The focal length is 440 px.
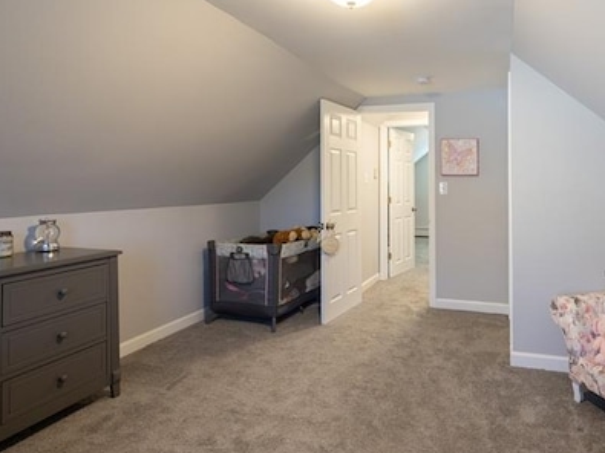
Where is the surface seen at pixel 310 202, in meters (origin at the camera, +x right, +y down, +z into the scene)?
(0.11, -0.26, 4.67)

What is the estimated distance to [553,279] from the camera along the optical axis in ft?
8.49

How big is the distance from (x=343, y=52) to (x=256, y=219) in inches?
93.7

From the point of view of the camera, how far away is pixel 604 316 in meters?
2.03

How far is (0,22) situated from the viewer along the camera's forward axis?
5.69 ft

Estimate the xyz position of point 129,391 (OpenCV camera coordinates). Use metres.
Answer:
(-0.97, 0.94, 2.70)

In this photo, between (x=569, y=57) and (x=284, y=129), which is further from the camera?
(x=284, y=129)

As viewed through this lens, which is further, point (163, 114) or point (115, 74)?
point (163, 114)

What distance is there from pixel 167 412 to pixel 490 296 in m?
2.87

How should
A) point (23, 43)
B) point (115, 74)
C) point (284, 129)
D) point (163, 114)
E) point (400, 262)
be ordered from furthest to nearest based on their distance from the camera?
point (400, 262) > point (284, 129) > point (163, 114) > point (115, 74) > point (23, 43)

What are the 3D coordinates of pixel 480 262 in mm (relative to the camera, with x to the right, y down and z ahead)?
(1673, 335, 3922)

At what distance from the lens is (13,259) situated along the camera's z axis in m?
2.44

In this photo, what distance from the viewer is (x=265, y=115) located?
136 inches

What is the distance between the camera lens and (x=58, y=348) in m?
2.33

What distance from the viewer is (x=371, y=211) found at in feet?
16.5

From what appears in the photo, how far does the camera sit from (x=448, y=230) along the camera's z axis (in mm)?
4046

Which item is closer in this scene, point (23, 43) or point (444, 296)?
point (23, 43)

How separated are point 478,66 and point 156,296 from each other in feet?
9.79

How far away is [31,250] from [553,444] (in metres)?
2.90

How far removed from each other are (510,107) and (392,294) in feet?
8.35

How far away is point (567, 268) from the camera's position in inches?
100

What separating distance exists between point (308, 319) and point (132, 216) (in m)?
1.65

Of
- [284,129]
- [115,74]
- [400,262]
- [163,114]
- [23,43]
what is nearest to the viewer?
[23,43]
